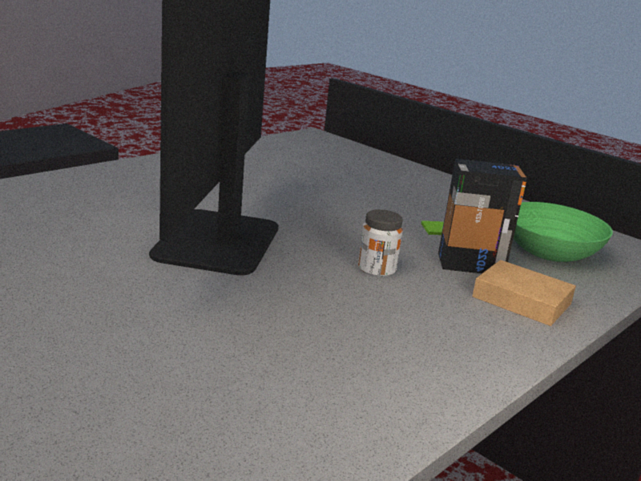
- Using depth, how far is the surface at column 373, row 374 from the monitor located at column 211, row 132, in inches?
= 16.7
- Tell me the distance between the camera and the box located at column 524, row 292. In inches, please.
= 41.7
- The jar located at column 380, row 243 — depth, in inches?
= 43.5
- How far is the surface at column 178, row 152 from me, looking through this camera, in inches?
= 35.7
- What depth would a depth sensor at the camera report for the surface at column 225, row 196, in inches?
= 44.6
